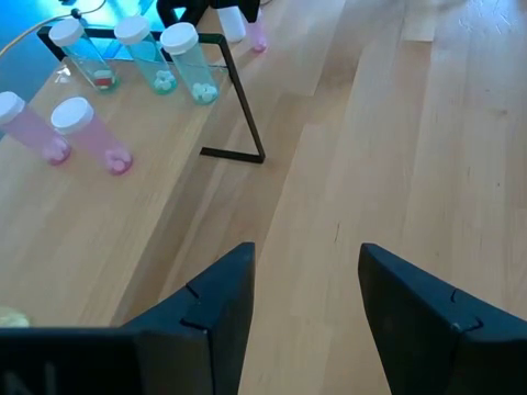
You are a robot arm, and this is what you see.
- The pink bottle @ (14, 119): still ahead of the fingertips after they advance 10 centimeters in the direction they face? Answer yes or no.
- Yes.
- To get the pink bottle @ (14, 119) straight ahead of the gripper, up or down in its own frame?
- Up.
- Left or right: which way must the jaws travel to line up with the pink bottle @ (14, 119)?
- Left.
